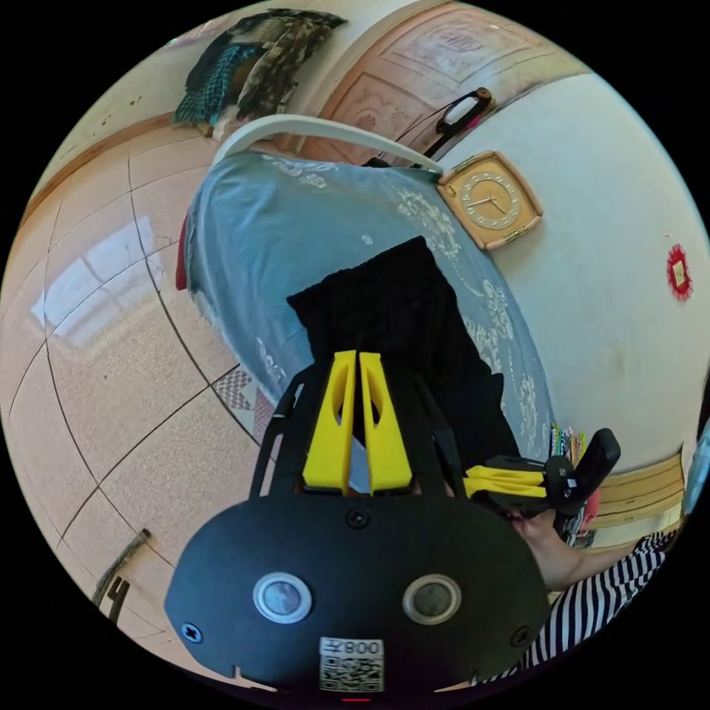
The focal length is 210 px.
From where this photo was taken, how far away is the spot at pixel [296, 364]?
0.301 metres

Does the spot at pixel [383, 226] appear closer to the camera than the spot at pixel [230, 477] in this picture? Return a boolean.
True

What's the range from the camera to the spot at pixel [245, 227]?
0.256 metres

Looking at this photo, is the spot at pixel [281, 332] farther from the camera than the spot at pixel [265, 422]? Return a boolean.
False

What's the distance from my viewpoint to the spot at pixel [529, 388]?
0.824 metres

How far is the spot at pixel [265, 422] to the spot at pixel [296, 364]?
0.636 metres

